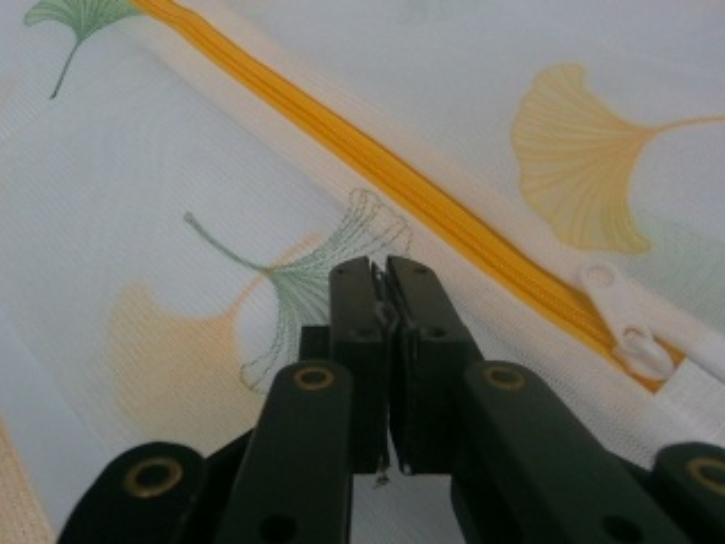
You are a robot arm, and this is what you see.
Operator: What distance separates pixel (89, 209) from the camera?
Robot: Approximately 137 mm.
Operator: How much distance separates the camera from the zipper near (368, 159)?
Robot: Approximately 135 mm.
Operator: Between pixel (590, 393) and pixel (218, 255), which is further from where the shot was taken?
Robot: Pixel (218, 255).
Operator: Which is closer to the camera if you compare pixel (701, 60) and pixel (254, 395)?
Robot: Pixel (254, 395).
Operator: Give the depth of pixel (216, 298) relative to the camera.
Robot: Approximately 123 mm.
Operator: Depth to pixel (322, 223), please.
Robot: Approximately 129 mm.
Operator: For the log: distance between pixel (254, 395) and the zipper near (368, 159)?
Robot: Approximately 68 mm.
Operator: Based on this photo, what's the distance between pixel (590, 393) and pixel (701, 60)?
Robot: Approximately 104 mm.
